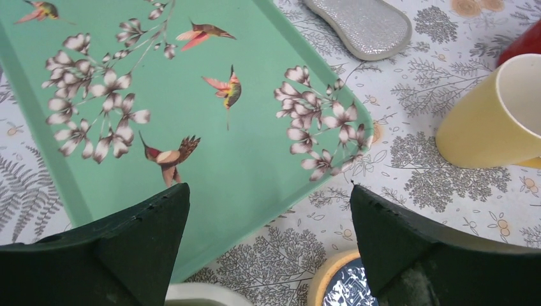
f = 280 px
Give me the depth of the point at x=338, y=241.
0.270 meters
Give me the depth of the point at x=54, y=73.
0.319 meters
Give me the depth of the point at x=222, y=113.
0.307 meters
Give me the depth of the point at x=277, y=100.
0.315 meters
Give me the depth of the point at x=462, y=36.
0.360 meters
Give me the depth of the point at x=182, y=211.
0.139 meters
